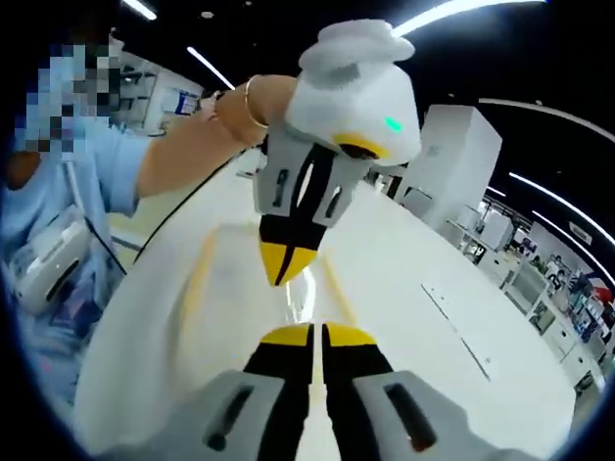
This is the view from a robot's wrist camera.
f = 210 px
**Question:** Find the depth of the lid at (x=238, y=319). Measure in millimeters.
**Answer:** 221mm

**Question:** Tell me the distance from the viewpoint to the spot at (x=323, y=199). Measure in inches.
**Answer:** 6.2in

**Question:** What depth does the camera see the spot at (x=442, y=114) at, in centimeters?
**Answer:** 252.9cm

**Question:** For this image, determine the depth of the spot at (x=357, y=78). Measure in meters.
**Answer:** 0.076m

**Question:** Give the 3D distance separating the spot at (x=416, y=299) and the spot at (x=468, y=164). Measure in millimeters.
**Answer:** 3078mm

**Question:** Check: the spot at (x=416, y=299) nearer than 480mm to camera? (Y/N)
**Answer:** Y

